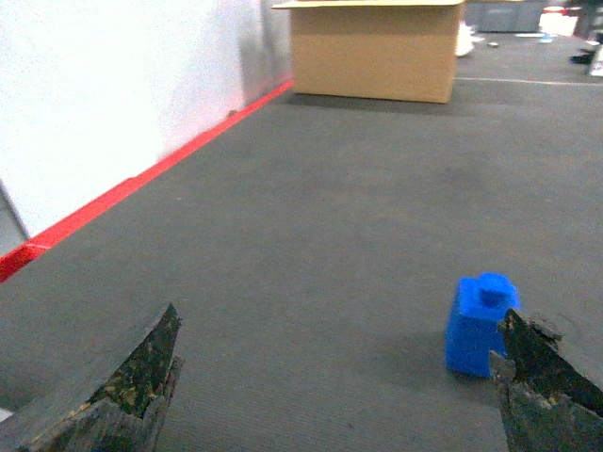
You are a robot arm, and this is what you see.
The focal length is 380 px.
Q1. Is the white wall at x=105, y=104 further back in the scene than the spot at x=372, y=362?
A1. Yes.

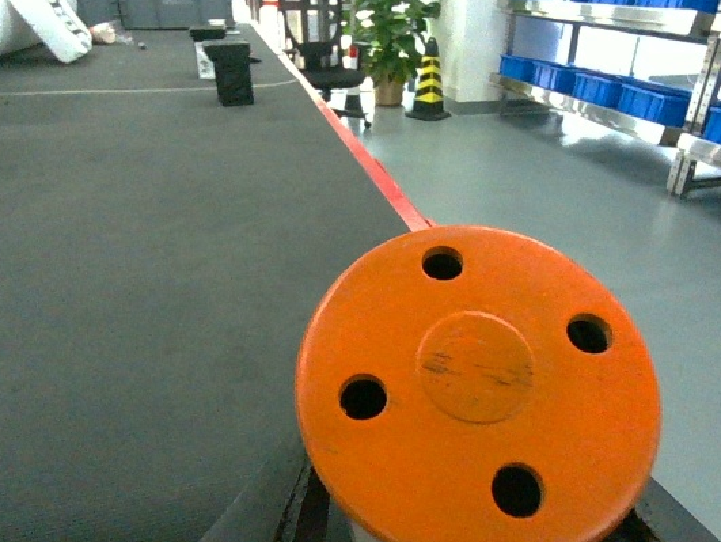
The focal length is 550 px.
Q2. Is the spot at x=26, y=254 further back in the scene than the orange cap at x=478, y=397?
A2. Yes.

